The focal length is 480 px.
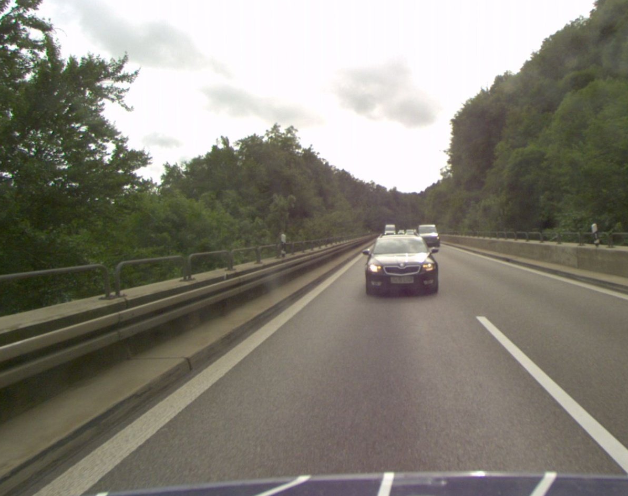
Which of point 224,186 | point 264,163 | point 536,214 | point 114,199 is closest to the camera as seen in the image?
point 114,199

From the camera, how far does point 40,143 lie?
13606mm

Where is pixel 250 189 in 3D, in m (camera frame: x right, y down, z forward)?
(-6.94, -6.87, 57.60)

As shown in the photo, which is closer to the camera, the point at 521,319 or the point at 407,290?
the point at 521,319

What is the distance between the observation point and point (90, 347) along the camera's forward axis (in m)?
5.00

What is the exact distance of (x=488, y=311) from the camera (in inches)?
363

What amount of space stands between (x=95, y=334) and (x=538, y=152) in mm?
48558

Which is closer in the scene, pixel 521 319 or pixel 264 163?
pixel 521 319

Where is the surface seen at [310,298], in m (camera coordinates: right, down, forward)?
(0.01, 1.28, 12.41)

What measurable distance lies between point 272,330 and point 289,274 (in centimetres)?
496

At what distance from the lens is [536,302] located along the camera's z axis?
991cm

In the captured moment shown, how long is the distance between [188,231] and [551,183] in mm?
32168

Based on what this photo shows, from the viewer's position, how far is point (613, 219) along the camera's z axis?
20647 millimetres

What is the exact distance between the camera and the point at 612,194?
21747 millimetres

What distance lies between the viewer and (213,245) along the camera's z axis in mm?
24867

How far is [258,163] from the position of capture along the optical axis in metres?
58.6

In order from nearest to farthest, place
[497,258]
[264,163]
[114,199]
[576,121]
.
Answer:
[114,199]
[497,258]
[576,121]
[264,163]

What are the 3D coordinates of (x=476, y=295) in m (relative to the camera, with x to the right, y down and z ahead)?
(4.09, 1.18, 11.45)

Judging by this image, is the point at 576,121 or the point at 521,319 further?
the point at 576,121

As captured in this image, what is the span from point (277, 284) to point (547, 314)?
6847 mm

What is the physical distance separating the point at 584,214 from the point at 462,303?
756 inches

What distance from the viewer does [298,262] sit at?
15.6 meters

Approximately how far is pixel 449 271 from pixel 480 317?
977 centimetres
